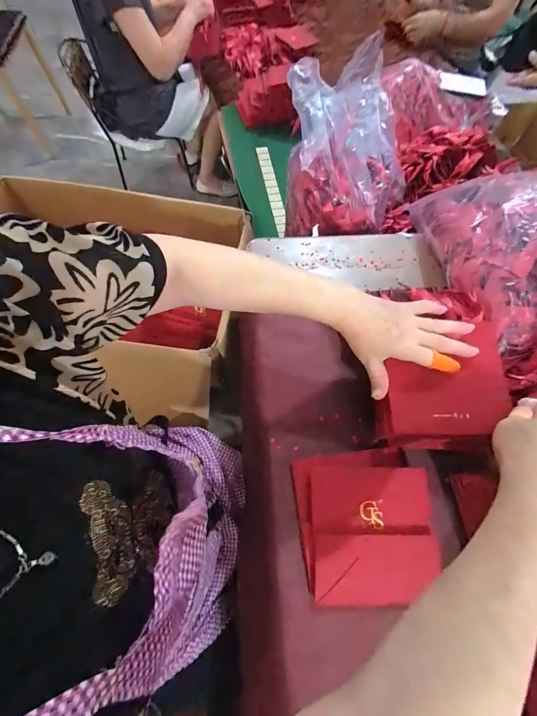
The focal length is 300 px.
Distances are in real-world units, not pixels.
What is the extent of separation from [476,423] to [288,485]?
0.235 meters

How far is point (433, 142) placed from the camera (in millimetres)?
832

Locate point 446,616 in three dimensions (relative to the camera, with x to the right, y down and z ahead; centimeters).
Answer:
(12.9, 18.7, 21.5)

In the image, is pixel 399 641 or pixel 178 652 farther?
pixel 178 652

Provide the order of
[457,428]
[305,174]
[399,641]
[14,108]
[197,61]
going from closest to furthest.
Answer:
[399,641] < [457,428] < [305,174] < [197,61] < [14,108]

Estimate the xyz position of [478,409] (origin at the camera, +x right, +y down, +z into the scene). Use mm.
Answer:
(247, 60, 348)

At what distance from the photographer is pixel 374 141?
0.601 meters

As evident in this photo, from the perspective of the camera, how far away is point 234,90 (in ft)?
3.782

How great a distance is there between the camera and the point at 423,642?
20.8cm

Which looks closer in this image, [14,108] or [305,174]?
[305,174]

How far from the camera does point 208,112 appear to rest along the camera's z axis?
52.09 inches

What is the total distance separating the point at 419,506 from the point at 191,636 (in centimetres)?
37.6

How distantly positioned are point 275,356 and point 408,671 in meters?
0.324

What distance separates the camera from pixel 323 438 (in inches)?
15.57

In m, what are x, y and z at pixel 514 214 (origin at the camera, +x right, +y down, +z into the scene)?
(0.348, -0.202, 0.420)

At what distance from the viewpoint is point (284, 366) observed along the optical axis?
429mm

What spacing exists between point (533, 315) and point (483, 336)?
0.258 ft

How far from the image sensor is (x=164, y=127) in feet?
4.361

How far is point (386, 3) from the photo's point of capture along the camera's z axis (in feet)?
4.158

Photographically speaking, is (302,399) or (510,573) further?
(302,399)

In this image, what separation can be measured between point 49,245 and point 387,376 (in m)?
0.351

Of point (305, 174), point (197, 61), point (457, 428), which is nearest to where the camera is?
point (457, 428)

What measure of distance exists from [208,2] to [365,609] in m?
1.705
